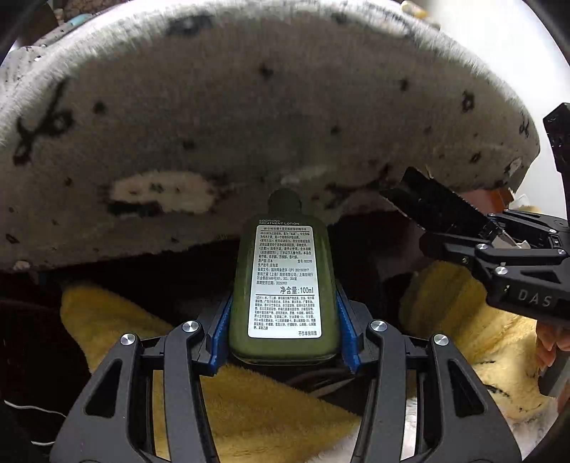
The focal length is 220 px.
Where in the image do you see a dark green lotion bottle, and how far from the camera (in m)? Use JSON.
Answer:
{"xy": [284, 281], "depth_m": 0.094}

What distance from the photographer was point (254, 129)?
0.126m

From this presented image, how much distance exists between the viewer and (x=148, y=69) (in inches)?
3.09

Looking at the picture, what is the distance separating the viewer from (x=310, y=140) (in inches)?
5.70

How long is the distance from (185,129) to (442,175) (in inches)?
11.55

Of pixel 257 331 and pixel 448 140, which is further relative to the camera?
pixel 448 140

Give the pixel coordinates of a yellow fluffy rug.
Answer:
(257, 409)

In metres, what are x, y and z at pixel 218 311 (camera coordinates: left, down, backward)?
(0.028, 0.035, -0.085)

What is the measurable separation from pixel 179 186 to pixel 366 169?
16.1 centimetres

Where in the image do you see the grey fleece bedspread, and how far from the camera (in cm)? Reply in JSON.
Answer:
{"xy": [249, 124], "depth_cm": 12.2}

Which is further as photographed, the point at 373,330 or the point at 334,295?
the point at 334,295

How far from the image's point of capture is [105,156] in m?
0.101

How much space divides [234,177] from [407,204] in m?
0.140

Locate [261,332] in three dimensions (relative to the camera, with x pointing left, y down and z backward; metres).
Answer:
(0.010, 0.040, -0.079)

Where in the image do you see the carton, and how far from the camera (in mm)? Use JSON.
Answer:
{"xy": [431, 203], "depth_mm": 145}

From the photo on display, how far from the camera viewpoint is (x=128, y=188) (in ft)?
0.421

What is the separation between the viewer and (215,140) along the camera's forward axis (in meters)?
0.124

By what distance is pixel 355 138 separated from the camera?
0.495 feet

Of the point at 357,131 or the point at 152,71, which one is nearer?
the point at 152,71

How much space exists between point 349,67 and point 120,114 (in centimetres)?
14.2

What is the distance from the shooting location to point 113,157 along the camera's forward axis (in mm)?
105
